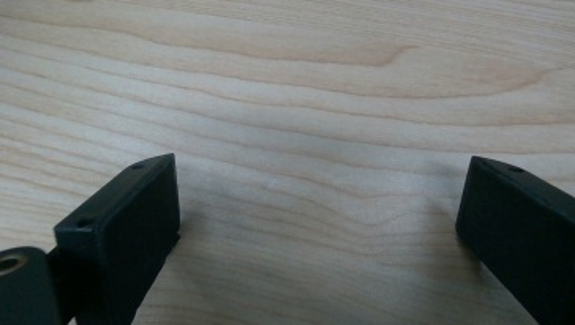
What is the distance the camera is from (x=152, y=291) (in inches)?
3.70

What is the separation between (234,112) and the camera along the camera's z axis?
120 millimetres

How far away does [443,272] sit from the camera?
9.7 centimetres

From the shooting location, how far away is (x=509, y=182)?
2.88 inches

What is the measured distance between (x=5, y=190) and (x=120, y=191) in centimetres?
6.8

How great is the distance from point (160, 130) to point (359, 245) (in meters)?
0.075

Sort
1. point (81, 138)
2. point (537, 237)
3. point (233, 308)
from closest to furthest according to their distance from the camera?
point (537, 237)
point (233, 308)
point (81, 138)

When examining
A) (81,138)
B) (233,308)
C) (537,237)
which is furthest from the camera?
(81,138)

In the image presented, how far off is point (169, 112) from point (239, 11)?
2.19 inches

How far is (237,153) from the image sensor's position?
113 millimetres

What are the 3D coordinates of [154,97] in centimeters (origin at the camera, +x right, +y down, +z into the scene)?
(-4.8, -2.4, 12.3)

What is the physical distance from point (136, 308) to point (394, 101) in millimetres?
101

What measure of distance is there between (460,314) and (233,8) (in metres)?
0.137

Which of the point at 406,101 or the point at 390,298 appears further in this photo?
the point at 406,101

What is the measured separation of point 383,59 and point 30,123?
0.426 feet

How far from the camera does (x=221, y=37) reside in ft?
0.449

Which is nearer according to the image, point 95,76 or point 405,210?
point 405,210

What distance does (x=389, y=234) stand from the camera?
10.2 cm

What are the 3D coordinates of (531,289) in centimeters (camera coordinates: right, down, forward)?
(4.9, 2.5, 6.9)

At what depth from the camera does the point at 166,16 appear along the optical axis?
0.467ft

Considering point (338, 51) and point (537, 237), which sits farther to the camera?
point (338, 51)

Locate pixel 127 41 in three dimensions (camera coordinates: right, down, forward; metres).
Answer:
(-0.064, -0.048, 0.136)

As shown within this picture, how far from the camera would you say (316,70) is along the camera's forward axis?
12.9 centimetres
